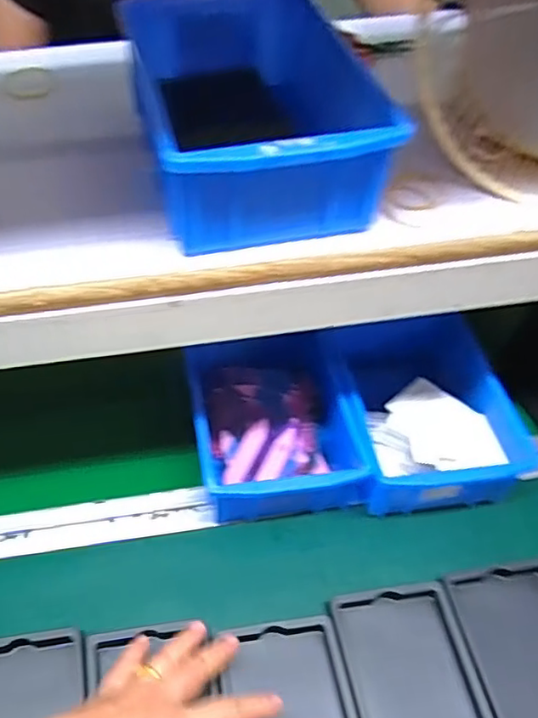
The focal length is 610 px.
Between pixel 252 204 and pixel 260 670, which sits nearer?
pixel 252 204

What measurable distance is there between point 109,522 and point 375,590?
23.1 cm

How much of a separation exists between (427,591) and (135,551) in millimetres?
241

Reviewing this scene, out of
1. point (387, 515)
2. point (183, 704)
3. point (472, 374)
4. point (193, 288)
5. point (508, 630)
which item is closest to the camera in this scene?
point (183, 704)

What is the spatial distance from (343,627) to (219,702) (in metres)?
0.144

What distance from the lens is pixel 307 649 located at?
0.433m

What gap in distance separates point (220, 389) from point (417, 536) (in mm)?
226

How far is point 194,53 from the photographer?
1.582 ft

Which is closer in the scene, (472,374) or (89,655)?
(89,655)

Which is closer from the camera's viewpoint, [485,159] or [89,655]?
[89,655]

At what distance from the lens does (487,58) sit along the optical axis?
427 millimetres

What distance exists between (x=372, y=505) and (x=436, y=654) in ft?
0.434

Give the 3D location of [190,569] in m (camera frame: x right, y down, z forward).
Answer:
(-0.066, 0.181, 0.490)

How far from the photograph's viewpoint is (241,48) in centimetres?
49.5

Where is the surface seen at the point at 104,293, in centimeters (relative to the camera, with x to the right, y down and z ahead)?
(-9.7, -3.4, 37.0)

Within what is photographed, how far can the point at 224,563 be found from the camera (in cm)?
49.5

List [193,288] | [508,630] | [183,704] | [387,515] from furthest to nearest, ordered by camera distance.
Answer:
[387,515], [508,630], [193,288], [183,704]

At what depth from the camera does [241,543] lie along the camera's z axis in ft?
1.656

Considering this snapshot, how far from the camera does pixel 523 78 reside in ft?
1.366

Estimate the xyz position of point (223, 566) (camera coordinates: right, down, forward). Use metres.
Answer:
(-0.039, 0.178, 0.493)

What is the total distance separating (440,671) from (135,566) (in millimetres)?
254

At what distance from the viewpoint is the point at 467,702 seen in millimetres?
414

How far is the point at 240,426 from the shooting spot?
1.831ft
